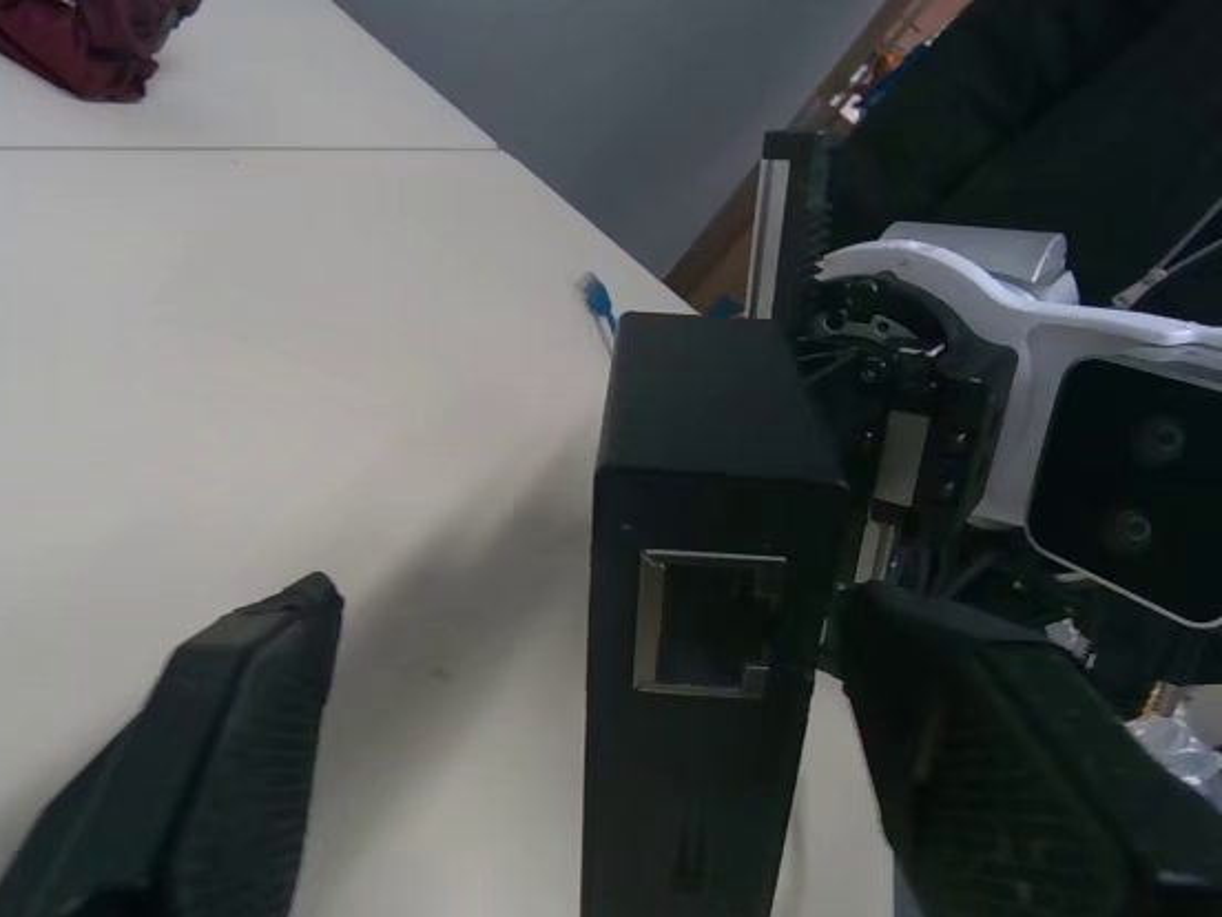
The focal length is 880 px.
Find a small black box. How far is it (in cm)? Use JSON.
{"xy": [722, 497], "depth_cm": 8.2}
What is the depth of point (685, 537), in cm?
8.4
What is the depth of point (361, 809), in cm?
19.2
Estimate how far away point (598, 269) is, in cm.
57.7
